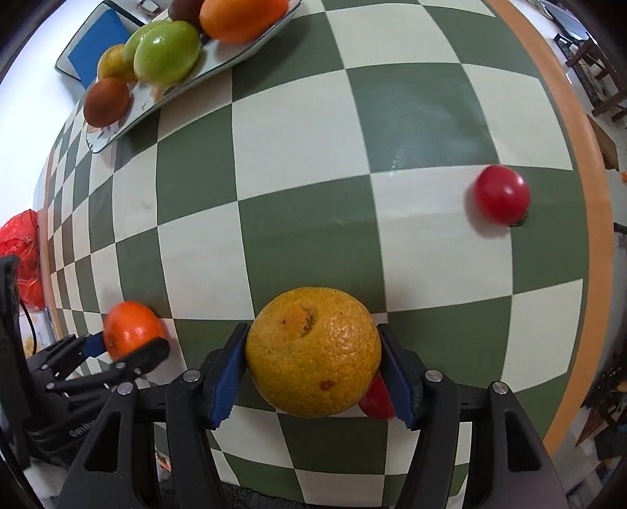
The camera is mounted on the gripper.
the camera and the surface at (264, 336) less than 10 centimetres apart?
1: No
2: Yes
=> 2
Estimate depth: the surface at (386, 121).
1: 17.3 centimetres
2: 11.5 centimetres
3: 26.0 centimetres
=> 2
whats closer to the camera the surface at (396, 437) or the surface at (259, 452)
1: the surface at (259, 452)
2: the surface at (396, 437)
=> 2
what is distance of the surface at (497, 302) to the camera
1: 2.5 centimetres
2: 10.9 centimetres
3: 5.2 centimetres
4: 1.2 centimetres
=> 2
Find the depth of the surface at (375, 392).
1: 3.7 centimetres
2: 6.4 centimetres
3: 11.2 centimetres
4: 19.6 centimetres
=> 3
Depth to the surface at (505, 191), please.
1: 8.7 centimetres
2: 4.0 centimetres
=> 1
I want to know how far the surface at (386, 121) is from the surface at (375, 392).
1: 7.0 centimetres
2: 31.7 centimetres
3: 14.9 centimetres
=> 3
